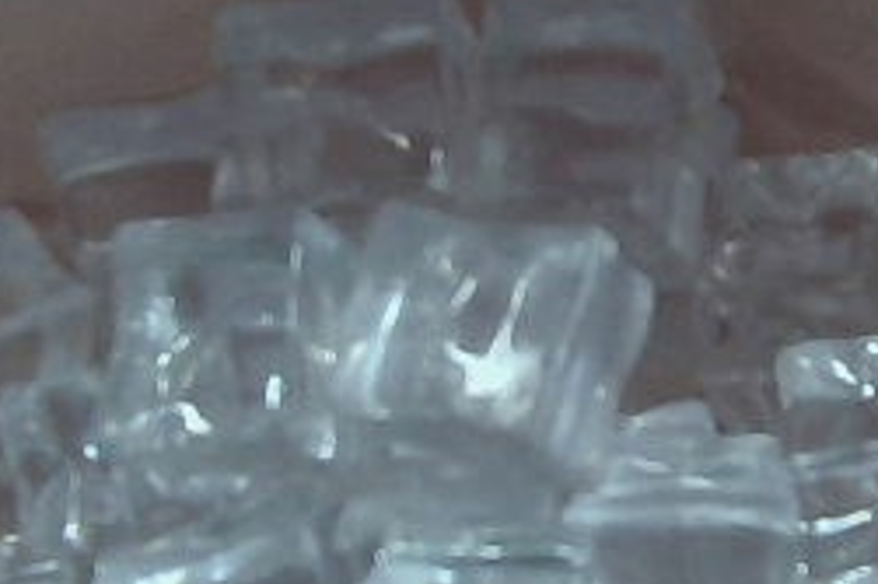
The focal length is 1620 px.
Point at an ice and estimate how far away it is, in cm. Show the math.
Position in the image: (484, 330)
Edges: (348, 314), (635, 359)
Apparent size = √((635 - 348)² + (359 - 314)²) = 291 px
Real size ≈ 2.8 cm
Distance = focal length · real size / apparent size = 1620 · 2.8 / 291 = 15.6 cm
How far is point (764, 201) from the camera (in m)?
0.166
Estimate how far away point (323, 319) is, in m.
0.153
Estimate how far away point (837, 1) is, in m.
0.133
